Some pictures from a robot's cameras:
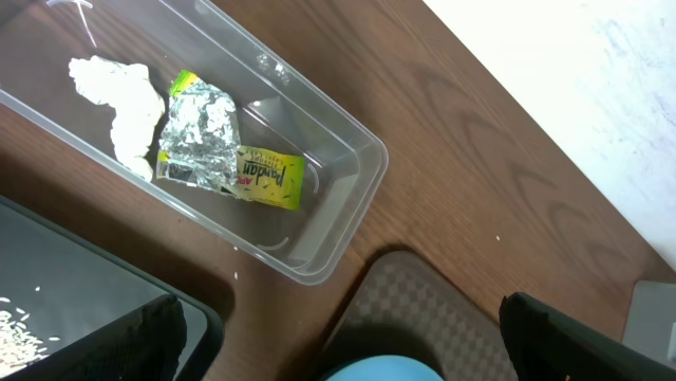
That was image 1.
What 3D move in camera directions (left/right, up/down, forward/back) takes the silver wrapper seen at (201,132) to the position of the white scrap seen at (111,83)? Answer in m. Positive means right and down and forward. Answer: (-0.062, -0.036, -0.025)
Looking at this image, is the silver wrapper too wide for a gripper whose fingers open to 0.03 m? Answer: yes
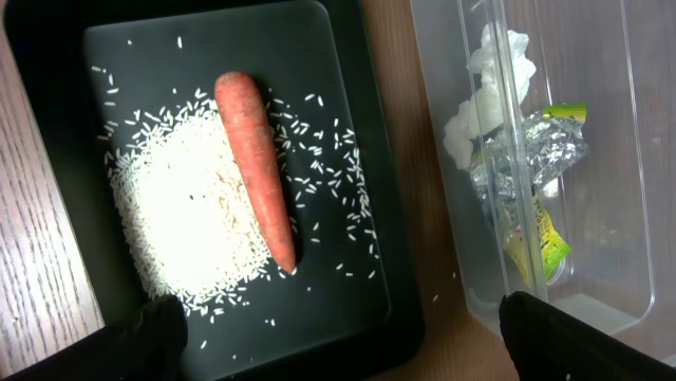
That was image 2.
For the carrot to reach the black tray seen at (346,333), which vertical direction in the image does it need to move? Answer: down
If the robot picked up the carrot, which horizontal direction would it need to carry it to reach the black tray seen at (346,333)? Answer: right
